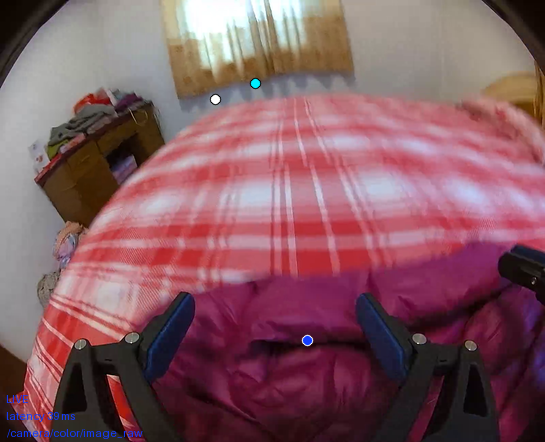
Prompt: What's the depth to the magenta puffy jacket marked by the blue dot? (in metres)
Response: 0.121 m

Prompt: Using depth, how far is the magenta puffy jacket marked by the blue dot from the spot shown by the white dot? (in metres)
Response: 1.929 m

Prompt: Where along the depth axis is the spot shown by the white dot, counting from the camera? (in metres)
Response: 1.495 m

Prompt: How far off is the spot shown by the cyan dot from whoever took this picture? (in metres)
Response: 1.401 m

